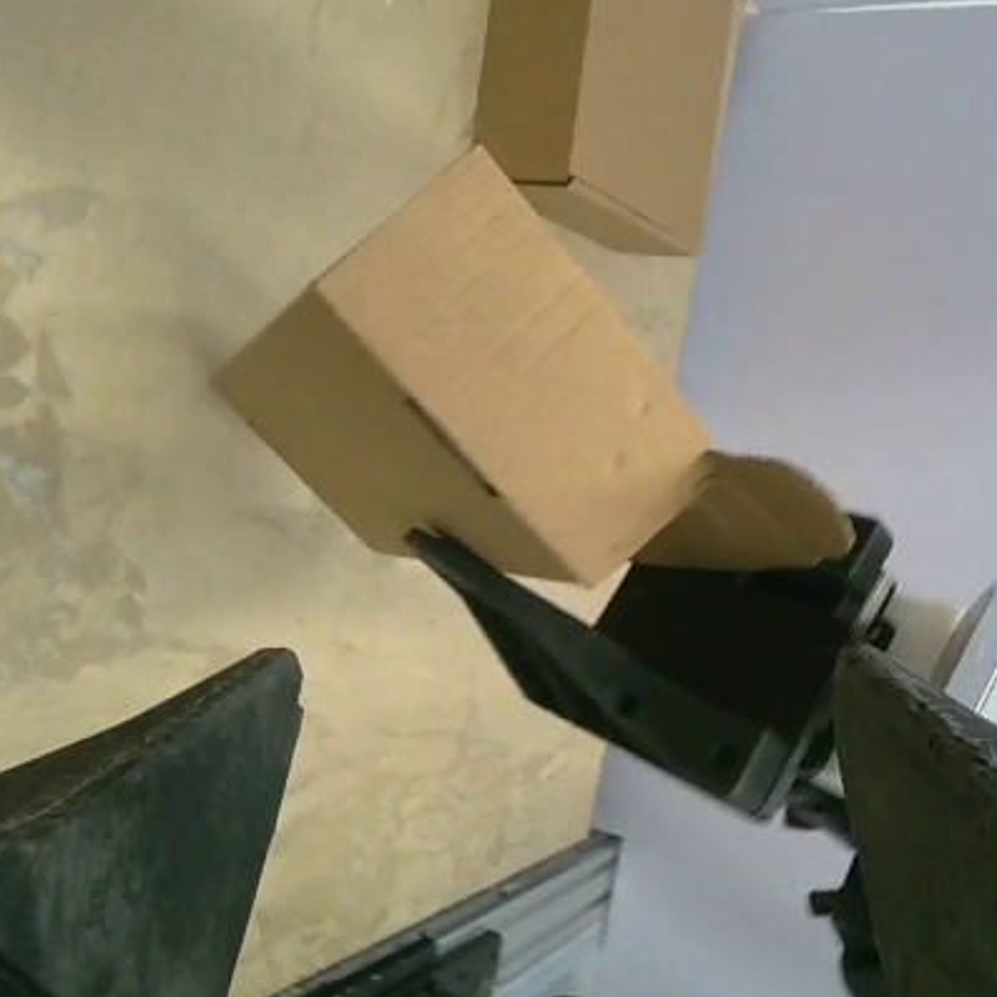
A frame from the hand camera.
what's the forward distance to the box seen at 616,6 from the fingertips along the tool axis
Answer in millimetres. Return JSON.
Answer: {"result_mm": 444}
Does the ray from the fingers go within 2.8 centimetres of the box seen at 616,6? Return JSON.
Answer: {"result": false}
